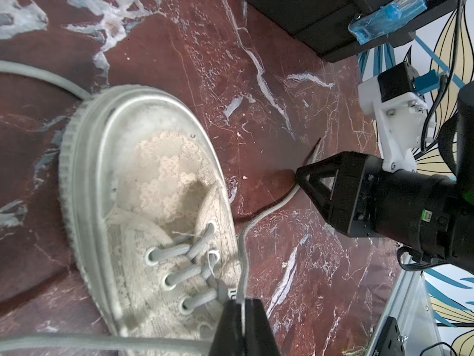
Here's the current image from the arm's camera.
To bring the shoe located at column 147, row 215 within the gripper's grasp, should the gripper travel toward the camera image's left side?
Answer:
yes
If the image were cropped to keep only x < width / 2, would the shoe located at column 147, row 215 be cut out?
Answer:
no
